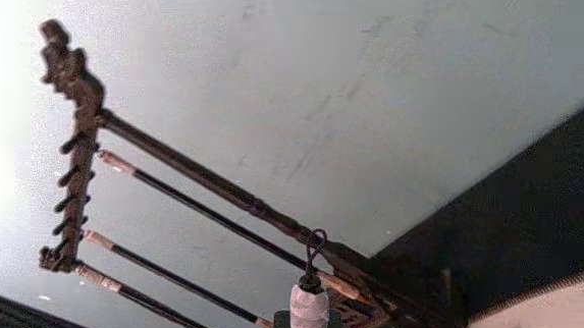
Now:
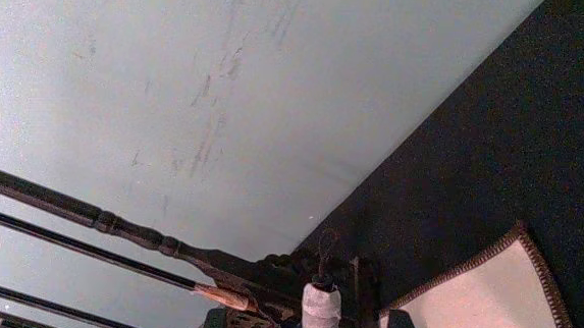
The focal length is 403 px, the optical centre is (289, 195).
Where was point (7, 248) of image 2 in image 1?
[101, 228]
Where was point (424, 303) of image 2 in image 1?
[519, 313]
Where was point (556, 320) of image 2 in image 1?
out of view
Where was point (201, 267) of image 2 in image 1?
[326, 255]
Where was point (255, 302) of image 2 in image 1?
[367, 293]
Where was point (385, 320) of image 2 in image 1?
[475, 325]
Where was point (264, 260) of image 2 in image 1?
[375, 258]
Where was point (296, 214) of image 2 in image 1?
[375, 227]
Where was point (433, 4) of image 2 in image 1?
[546, 53]
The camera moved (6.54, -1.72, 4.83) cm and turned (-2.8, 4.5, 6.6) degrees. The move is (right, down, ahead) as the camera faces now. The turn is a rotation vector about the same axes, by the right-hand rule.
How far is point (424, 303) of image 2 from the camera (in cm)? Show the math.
In image 1: (519, 313)
Lens distortion: small
With the camera's turn undone = (519, 313) rotated by (2.8, -4.5, -6.6) degrees = (487, 264)
Shift in x = 487 - 424 = 63 px
Pixels from centre = 487 - 289 = 198 px
Depth = (focal length × move right - pixels from centre × move ahead) / shift = (403 × 6.54 - 198 × 4.83) / 63 = (2635.62 - 956.34) / 63 = 1679.28 / 63 = 26.7 cm
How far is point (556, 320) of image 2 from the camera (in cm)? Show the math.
In image 1: out of view, so can't triangulate
Depth ≈ 17.8 cm
